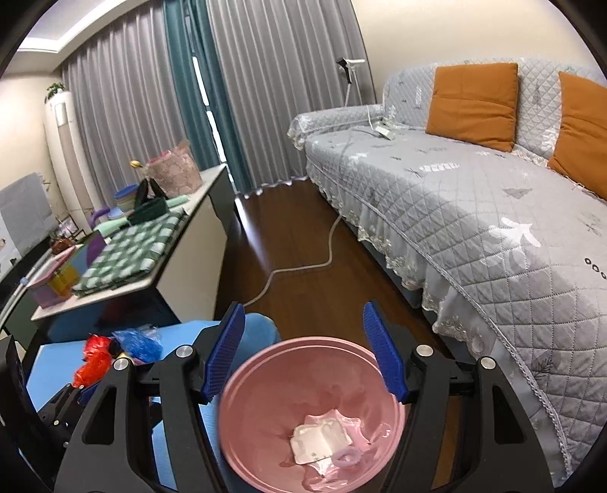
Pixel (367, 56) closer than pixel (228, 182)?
no
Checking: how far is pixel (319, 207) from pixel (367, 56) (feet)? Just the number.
5.4
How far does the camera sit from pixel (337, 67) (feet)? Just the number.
5.3
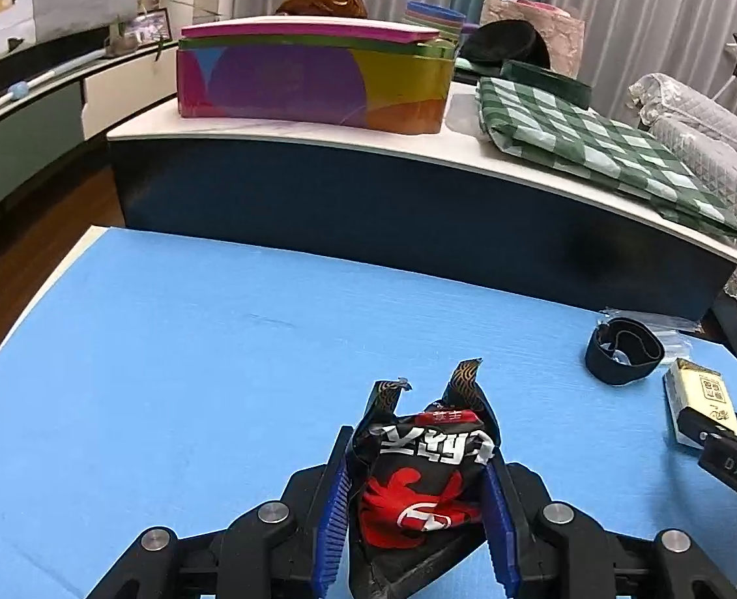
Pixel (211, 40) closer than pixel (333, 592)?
no
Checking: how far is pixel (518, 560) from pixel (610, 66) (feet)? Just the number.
7.4
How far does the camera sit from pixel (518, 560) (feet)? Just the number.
0.2
